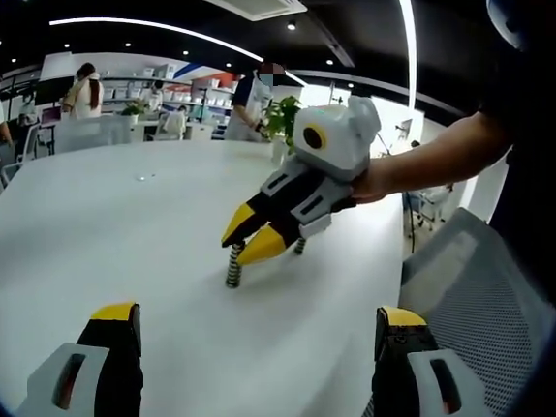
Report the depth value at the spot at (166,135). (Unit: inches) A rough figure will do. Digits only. 95
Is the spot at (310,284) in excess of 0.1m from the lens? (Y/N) Y
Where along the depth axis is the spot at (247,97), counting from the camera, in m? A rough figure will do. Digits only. 1.44
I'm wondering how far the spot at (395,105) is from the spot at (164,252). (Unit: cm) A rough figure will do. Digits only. 565
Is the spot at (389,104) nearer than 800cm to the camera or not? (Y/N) Y
